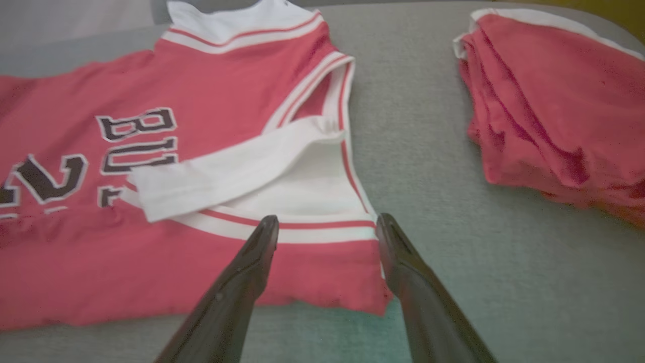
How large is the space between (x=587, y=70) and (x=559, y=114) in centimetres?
5.1

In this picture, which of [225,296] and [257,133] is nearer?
[225,296]

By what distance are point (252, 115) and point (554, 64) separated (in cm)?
20.3

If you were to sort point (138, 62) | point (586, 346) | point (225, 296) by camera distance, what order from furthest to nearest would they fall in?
1. point (138, 62)
2. point (586, 346)
3. point (225, 296)

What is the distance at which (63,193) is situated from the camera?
18.0 cm

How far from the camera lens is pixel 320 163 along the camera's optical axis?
162 mm

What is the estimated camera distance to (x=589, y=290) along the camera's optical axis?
14.0cm

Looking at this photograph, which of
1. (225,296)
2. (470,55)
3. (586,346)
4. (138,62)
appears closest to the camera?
(225,296)

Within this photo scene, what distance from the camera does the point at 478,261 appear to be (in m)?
0.148

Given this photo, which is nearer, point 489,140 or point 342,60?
point 489,140

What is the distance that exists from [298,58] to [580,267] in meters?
0.245

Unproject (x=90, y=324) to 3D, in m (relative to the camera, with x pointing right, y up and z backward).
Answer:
(-0.146, -0.077, -0.149)

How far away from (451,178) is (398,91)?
0.082m

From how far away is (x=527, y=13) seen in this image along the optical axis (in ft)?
0.574

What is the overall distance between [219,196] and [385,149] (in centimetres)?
11.6

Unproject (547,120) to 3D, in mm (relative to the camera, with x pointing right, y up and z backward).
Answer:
(124, 45, -132)

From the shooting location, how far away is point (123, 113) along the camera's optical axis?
205 mm

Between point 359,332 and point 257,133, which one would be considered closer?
point 359,332

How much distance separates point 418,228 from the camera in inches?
6.15

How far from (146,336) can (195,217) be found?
76mm

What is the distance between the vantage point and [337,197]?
15.3 centimetres

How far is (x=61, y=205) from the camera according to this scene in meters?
0.177

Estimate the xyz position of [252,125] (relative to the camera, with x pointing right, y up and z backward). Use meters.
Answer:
(-0.054, 0.059, -0.190)
